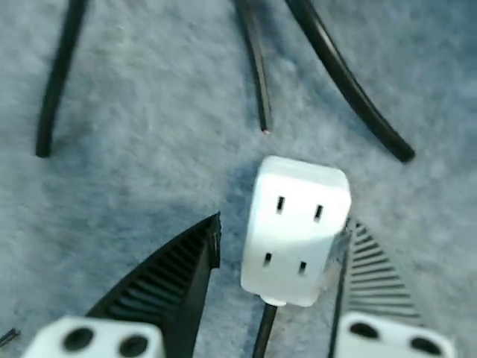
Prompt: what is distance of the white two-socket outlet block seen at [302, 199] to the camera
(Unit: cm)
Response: Approximately 11.1 cm

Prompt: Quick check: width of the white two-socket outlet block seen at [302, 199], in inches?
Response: Approximately 1.2 in

